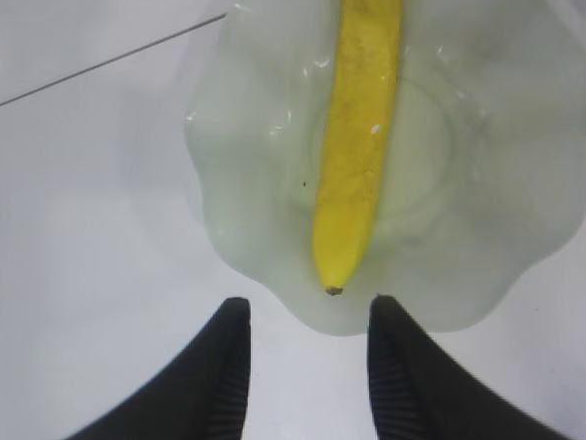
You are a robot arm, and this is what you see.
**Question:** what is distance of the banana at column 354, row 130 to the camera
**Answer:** About 0.281 metres

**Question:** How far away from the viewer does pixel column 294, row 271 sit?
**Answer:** About 0.285 metres

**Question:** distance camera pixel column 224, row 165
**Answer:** About 0.286 metres

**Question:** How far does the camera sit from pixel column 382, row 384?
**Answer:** About 0.103 metres

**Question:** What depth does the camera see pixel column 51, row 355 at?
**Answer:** About 0.359 metres

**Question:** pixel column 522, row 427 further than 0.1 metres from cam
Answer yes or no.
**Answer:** No

